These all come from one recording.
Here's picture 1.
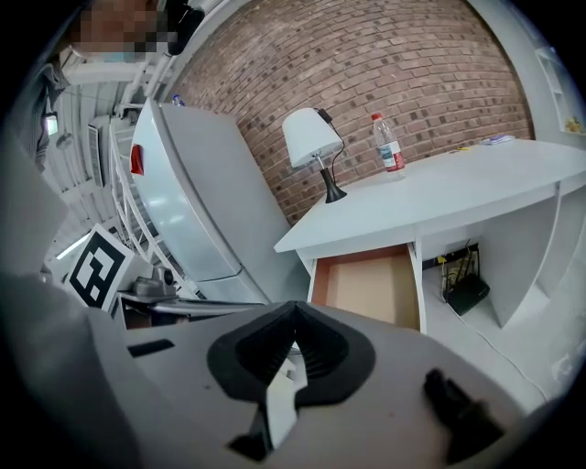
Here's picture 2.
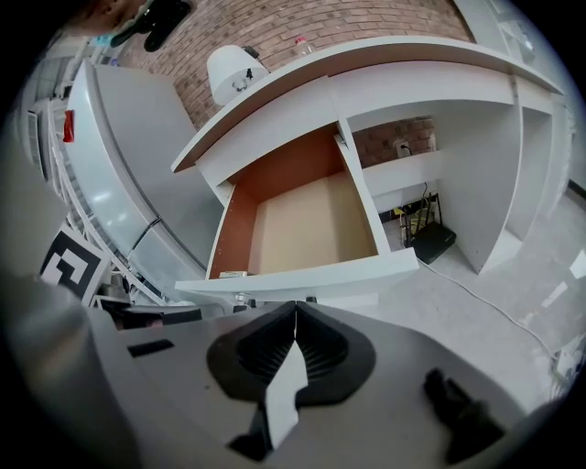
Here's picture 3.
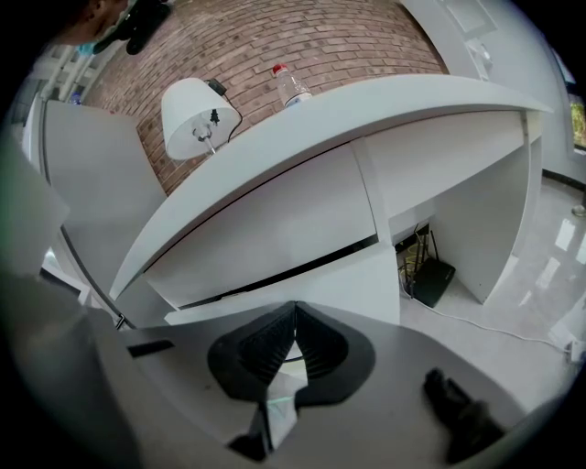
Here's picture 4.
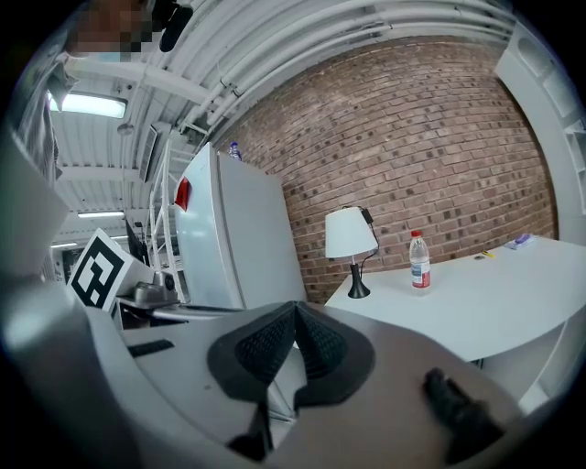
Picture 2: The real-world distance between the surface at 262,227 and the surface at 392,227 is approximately thirty-three inches.
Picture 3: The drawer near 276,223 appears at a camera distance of four inches.
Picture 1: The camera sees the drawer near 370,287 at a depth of fifteen inches.
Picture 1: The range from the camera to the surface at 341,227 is twelve inches.
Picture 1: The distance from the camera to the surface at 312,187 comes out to thirty-four inches.
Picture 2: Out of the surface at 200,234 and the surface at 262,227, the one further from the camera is the surface at 200,234.
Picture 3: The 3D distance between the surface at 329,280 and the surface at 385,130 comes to five inches.
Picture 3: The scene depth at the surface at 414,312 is nineteen inches.
